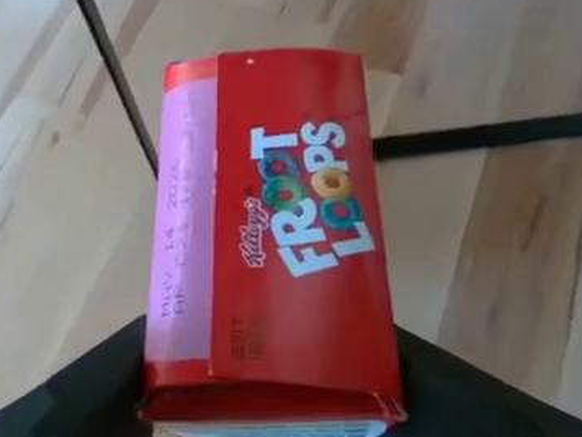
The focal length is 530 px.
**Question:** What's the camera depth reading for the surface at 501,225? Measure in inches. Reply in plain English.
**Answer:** Seen from the camera, the surface at 501,225 lies at a depth of 8.9 inches.

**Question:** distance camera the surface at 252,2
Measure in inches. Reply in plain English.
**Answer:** Seen from the camera, the surface at 252,2 lies at a depth of 11.1 inches.

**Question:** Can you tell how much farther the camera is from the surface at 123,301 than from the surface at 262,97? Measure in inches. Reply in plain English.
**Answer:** Compared with the surface at 262,97, the surface at 123,301 is farther from the lens by 4.3 inches.

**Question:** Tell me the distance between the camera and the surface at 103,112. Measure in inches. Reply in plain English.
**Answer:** Seen from the camera, the surface at 103,112 lies at a depth of 9.9 inches.

